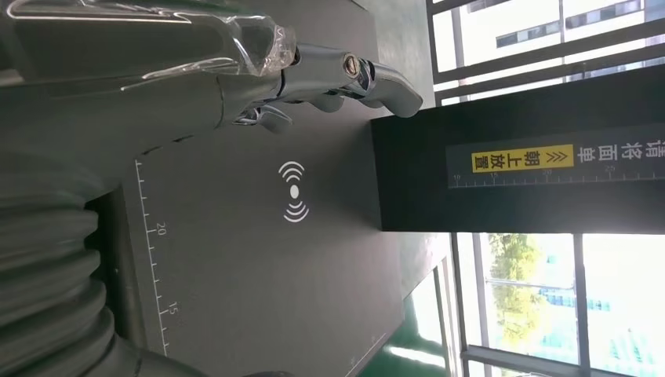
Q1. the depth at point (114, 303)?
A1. I'd estimate 6.9in.

